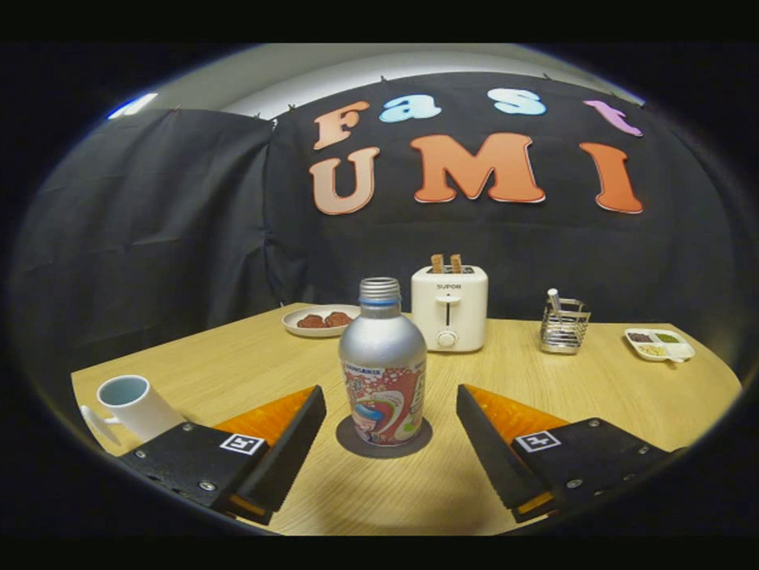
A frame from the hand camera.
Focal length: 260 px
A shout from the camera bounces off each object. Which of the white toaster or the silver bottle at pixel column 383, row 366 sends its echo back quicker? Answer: The silver bottle
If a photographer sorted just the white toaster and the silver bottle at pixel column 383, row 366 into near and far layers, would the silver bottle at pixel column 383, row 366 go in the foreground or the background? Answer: The foreground
